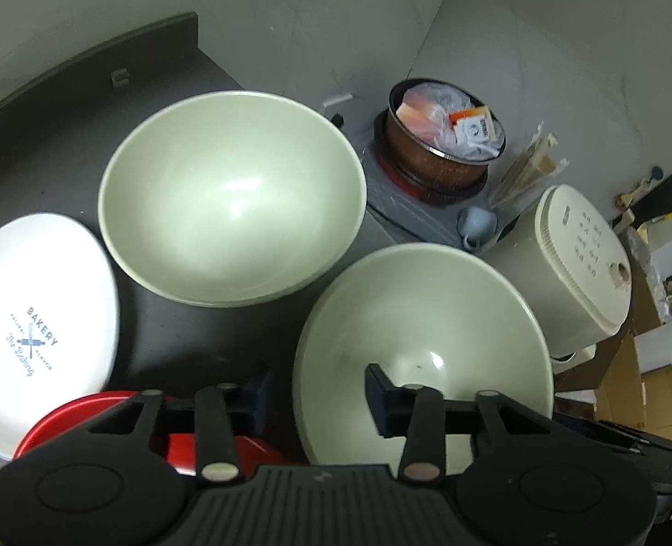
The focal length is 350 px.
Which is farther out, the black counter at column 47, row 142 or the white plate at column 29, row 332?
That's the black counter.
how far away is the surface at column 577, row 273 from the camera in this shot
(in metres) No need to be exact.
The depth is 0.32 m.
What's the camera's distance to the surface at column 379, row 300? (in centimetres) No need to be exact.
It's roughly 19 cm from the lens.
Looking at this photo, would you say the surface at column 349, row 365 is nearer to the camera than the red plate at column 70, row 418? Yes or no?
No.
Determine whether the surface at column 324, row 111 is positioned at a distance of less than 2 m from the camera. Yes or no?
Yes.
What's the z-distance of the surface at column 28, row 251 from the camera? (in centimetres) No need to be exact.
I'd estimate 17 cm.
